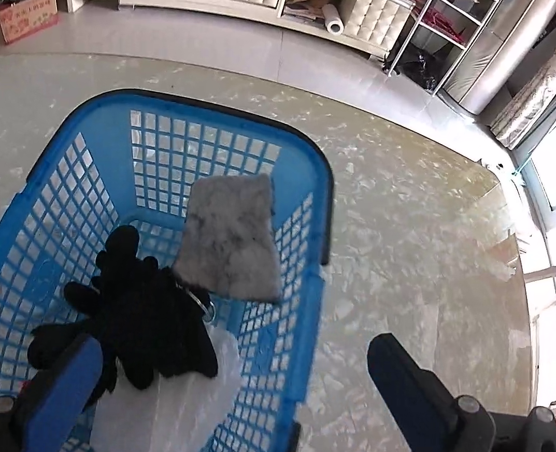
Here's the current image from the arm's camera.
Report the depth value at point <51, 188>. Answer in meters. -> 0.14 meters
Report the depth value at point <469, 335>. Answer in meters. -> 0.31 meters
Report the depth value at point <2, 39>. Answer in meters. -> 0.90 meters
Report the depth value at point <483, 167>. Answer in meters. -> 0.47 meters
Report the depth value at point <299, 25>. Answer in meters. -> 1.27 meters
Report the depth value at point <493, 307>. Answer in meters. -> 0.34 meters
